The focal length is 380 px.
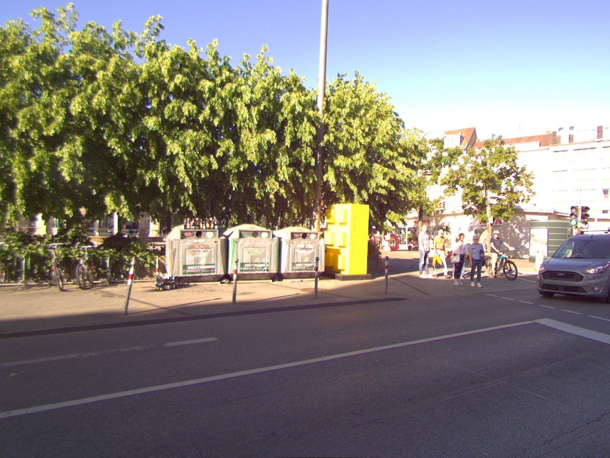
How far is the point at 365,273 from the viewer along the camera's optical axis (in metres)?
12.6

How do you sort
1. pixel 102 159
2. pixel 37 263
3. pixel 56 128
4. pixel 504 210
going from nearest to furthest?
pixel 56 128, pixel 37 263, pixel 102 159, pixel 504 210

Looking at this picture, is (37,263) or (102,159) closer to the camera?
(37,263)

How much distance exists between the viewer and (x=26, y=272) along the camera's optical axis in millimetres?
9858

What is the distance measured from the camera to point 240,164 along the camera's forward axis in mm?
11319

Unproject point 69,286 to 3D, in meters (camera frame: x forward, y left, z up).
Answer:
(9.91, 6.02, -1.42)

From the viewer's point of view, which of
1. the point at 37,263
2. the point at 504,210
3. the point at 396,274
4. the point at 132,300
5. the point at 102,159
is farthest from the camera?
the point at 504,210

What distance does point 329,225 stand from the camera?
13396 mm

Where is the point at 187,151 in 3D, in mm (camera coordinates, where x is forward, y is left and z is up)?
(10752, 3309, 2095)

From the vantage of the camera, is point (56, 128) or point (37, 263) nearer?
point (56, 128)

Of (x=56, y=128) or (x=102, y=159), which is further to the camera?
(x=102, y=159)

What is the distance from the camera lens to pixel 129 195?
38.8 feet

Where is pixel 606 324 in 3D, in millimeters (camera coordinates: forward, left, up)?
(6418, -5372, -1636)

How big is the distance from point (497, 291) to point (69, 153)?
12.4m

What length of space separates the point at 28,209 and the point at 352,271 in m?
9.27

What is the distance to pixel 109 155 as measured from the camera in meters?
10.9

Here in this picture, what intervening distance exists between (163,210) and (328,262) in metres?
5.55

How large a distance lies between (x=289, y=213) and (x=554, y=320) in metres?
8.33

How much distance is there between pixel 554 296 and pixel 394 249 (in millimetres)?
29197

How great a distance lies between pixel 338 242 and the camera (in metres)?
12.5

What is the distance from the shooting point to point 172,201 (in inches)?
444

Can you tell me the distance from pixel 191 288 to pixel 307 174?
516 cm

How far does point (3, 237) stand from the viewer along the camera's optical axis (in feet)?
34.4
